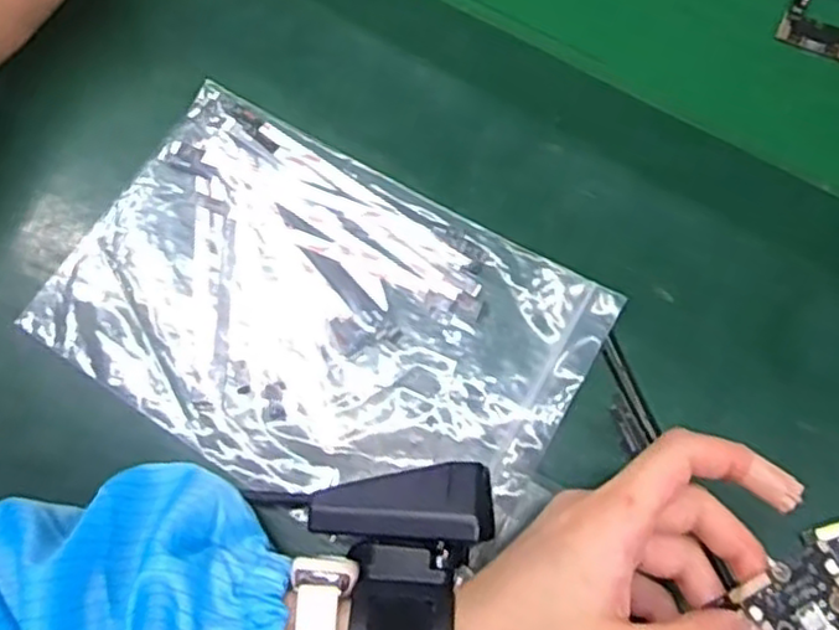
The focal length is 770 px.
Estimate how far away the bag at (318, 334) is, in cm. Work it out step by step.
Opposite edges: (69, 251), (548, 500)
Actual span: about 25.9 cm
Apparent span = sqrt((548 - 69)^2 + (500 - 251)^2) = 540 px
Depth = focal length * actual span / apparent span = 770 * 25.9 / 540 = 36.9 cm
